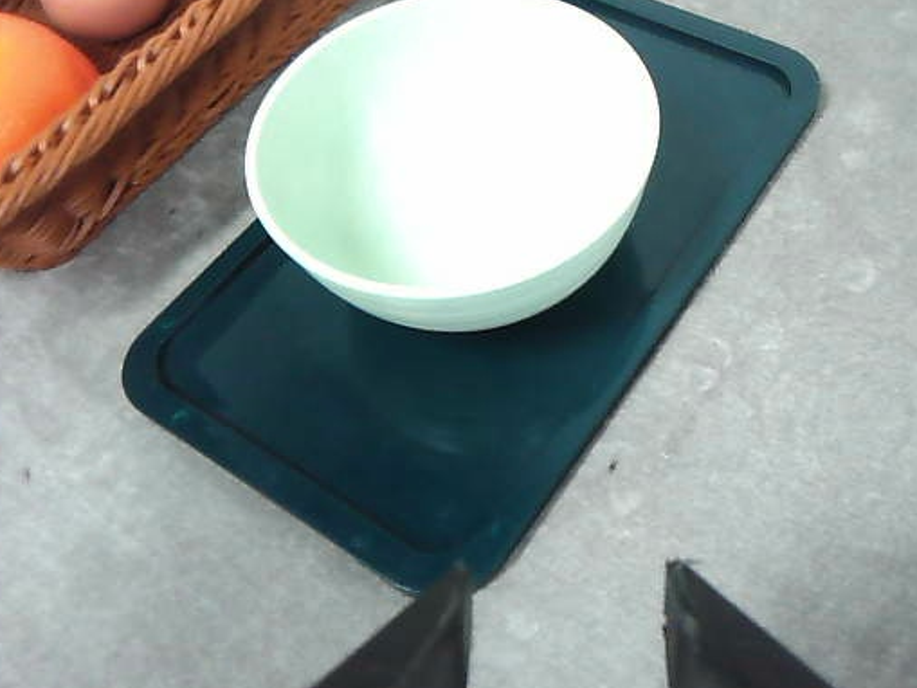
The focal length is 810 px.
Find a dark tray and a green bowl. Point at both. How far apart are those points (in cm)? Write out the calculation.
Dark tray: pixel (426, 434), depth ≈ 28.0 cm
Green bowl: pixel (451, 155), depth ≈ 31.6 cm
Gap across the image ≈ 10.6 cm
Depth gap = 31.6 - 28.0 = 3.6 cm
Straight-line distance = sqrt(gap across the image^2 + depth gap^2) = sqrt(10.6^2 + 3.6^2) = 11.2 cm
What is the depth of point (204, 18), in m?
0.303
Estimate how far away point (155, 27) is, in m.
0.393
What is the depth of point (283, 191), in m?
0.262
